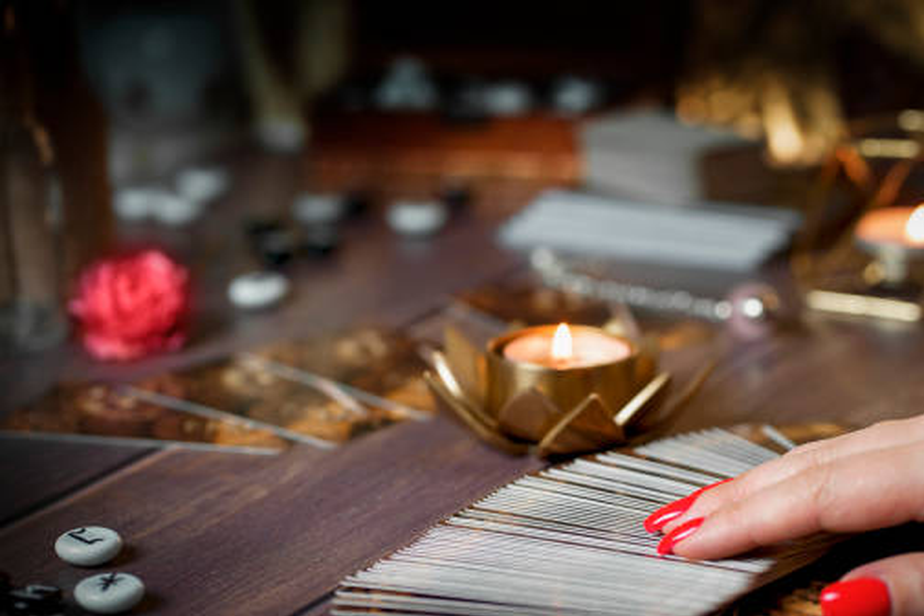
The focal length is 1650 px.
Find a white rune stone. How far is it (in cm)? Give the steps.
Pixel: (88, 545)
Opposite edges: (55, 549), (121, 543)
Span in the image = √((121 - 55)² + (549 - 543)²) = 66 px
True span ≈ 1.9 cm
Depth = focal length · true span / span in the image = 1650 · 1.9 / 66 = 47.5 cm
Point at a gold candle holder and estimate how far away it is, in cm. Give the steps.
Pixel: (554, 395)
Opposite edges: (426, 380), (686, 402)
Span in the image = √((686 - 426)² + (402 - 380)²) = 261 px
True span ≈ 8.3 cm
Depth = focal length · true span / span in the image = 1650 · 8.3 / 261 = 52.5 cm
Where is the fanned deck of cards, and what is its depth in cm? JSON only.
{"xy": [569, 587], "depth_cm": 43.7}
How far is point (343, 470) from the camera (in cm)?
53.3
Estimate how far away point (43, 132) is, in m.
0.66
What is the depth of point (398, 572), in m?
0.45
